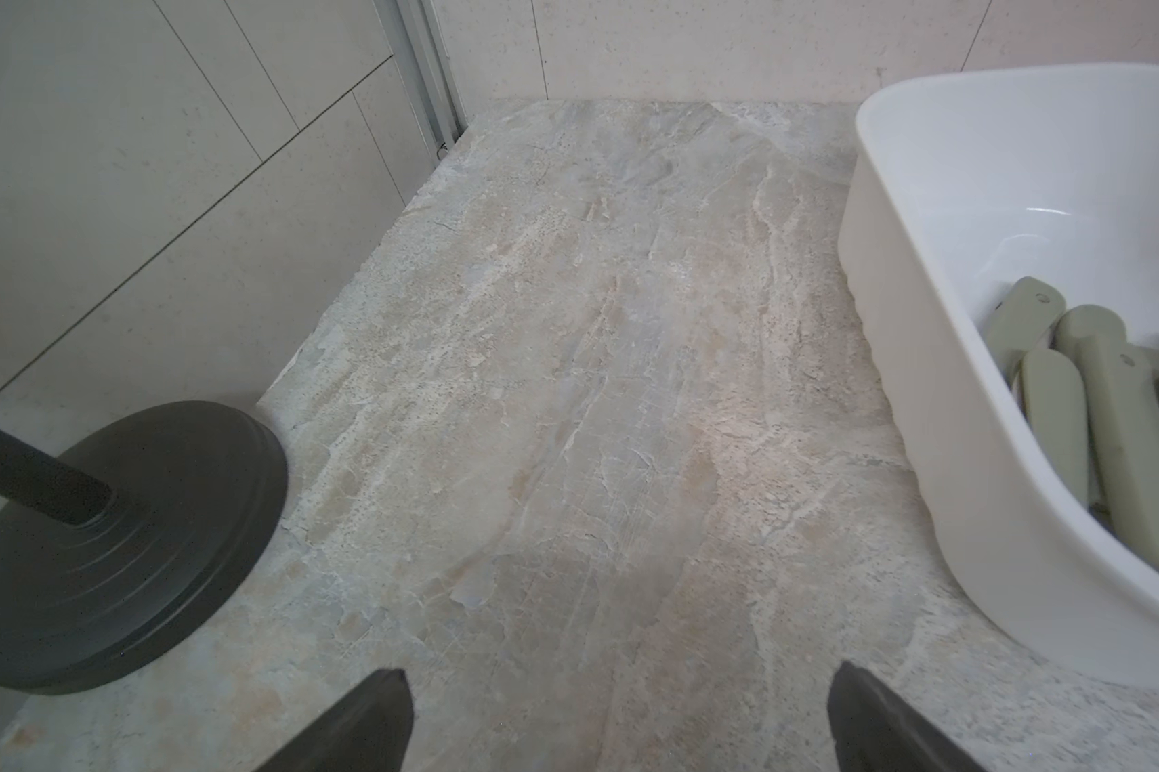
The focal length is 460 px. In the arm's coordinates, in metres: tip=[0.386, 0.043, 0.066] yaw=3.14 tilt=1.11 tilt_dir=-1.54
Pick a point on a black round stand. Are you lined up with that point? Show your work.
Black round stand: pixel (132, 531)
Going straight down, the gripper lands at: (638, 714)
Error right in the image ~ -0.186 m
Error up in the image ~ 0.056 m
Image right, in the arm's axes = (cos(yaw), sin(yaw)) = (cos(3.14), sin(3.14)) = (-1.000, 0.002)
Image up, in the arm's axes = (-sin(yaw), cos(yaw)) = (-0.002, -1.000)
Move = error right * image right + error up * image up = -0.186 * (-1.000, 0.002) + 0.056 * (-0.002, -1.000) = (0.186, -0.056) m
Goal = tip + move = (0.386, 0.043) + (0.186, -0.056) = (0.572, -0.013) m
Length of the move = sqrt(0.186**2 + (-0.056)**2) = 0.194 m
Lined up (within 0.02 m)? 0.194 >= 0.02, so no
